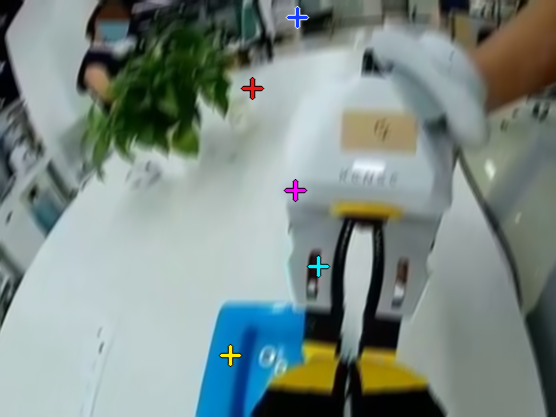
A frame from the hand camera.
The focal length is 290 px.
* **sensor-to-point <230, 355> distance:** 28.9 centimeters
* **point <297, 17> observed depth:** 500.8 centimeters
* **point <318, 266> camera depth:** 16.1 centimeters
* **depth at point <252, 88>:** 114.3 centimeters
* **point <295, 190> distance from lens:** 10.6 centimeters
